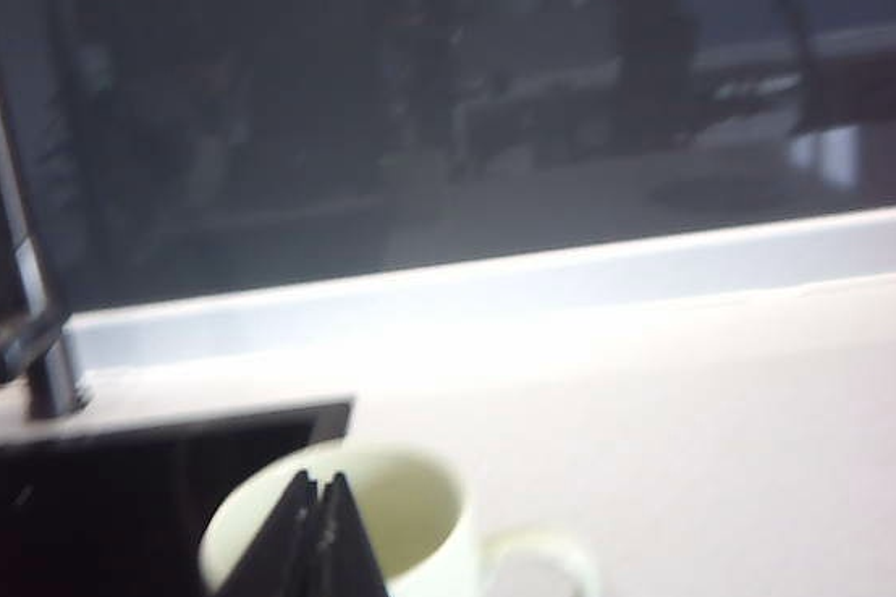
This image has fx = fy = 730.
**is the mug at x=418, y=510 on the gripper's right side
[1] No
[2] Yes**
[2] Yes

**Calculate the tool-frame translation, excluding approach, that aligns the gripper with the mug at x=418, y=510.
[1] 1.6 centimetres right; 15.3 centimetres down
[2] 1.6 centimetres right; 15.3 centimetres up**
[1] 1.6 centimetres right; 15.3 centimetres down

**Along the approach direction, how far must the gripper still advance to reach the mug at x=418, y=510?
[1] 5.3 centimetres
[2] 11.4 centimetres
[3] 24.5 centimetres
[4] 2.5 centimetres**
[2] 11.4 centimetres

